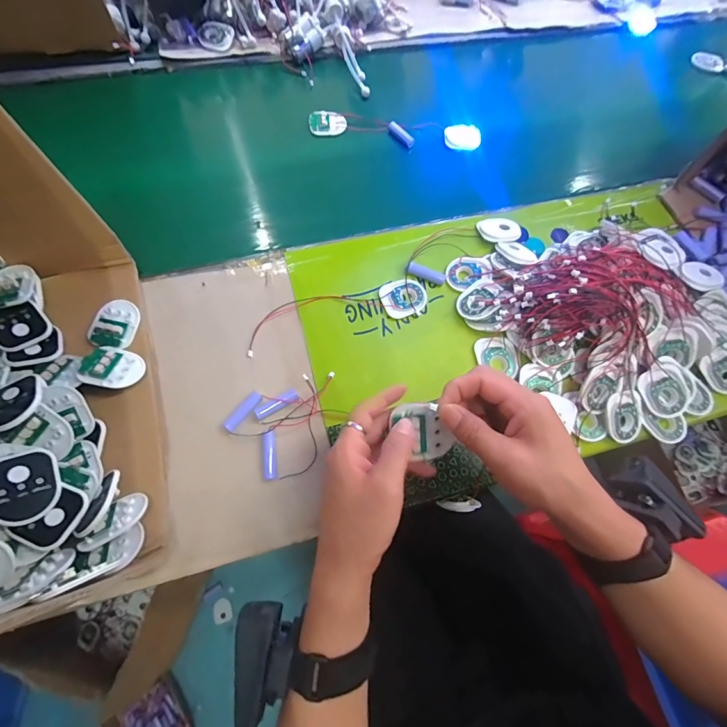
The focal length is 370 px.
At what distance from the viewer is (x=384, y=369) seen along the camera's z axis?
0.440 m

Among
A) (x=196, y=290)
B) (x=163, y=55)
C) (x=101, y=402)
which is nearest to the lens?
(x=101, y=402)

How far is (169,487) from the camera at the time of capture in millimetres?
369

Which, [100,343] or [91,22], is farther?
[91,22]

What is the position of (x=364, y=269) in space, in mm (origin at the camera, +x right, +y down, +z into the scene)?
(1, -123, 476)

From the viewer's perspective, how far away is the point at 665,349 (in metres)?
0.434

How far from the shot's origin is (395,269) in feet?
1.578

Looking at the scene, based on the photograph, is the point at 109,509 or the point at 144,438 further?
the point at 144,438

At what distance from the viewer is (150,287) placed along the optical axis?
0.442m

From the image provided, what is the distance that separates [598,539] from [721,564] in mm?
660

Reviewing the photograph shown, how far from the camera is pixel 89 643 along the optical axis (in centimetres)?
85.7

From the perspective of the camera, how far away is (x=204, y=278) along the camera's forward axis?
457 mm

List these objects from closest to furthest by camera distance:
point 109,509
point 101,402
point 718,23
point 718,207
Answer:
point 109,509 → point 101,402 → point 718,207 → point 718,23

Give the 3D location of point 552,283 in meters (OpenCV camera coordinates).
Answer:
(0.217, -0.092, 0.421)

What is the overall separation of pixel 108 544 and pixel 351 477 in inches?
9.75

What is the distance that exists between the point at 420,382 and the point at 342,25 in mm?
661

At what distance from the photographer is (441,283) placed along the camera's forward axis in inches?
18.74

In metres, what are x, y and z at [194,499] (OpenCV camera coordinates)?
(-0.170, 0.136, 0.367)

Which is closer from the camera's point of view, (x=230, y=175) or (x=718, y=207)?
(x=718, y=207)

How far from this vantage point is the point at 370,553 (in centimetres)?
25.4

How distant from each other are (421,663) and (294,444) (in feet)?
0.891

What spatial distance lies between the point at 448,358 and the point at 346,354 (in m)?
0.126

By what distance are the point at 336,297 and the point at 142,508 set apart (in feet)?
0.993
